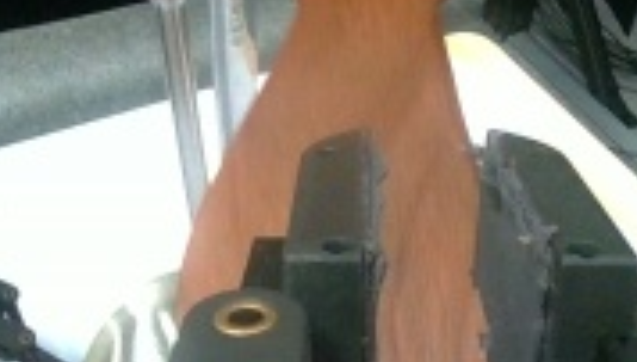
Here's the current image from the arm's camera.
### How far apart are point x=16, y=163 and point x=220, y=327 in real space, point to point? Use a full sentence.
The distance separating point x=16, y=163 and point x=220, y=327 is roughly 18.6 inches.

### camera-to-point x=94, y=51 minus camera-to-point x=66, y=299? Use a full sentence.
Compared with point x=66, y=299, point x=94, y=51 is farther from the lens by 41.1 inches.

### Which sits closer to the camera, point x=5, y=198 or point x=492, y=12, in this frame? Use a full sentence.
Comparing how far point x=5, y=198 and point x=492, y=12 are from the camera, the nearer is point x=5, y=198.

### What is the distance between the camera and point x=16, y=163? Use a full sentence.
The estimated depth of point x=16, y=163 from the camera is 19.9 inches.

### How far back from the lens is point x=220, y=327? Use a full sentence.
Seen from the camera, point x=220, y=327 lies at a depth of 2.8 inches.

